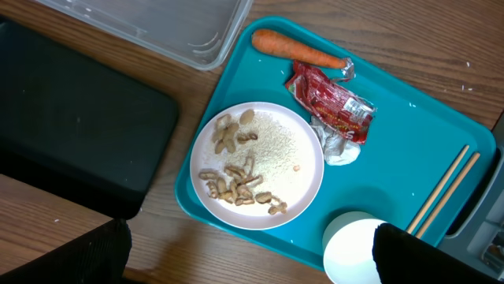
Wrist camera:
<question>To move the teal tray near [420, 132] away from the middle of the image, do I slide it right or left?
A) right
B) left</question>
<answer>A)</answer>
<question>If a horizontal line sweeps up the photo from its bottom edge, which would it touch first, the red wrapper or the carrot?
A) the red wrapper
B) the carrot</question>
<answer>A)</answer>
